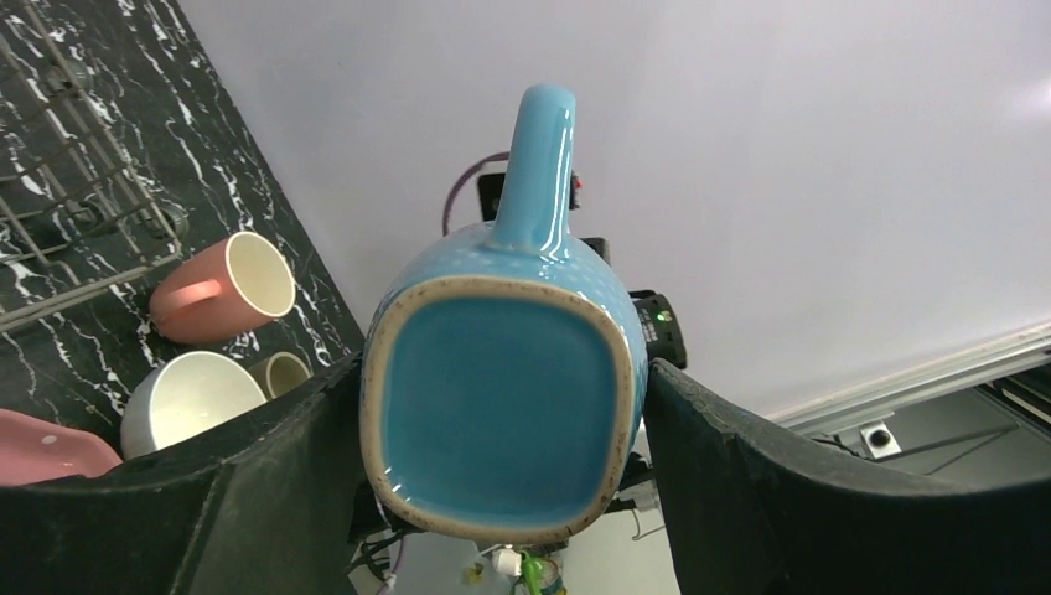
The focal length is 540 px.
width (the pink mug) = 8 cm
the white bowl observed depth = 42 cm
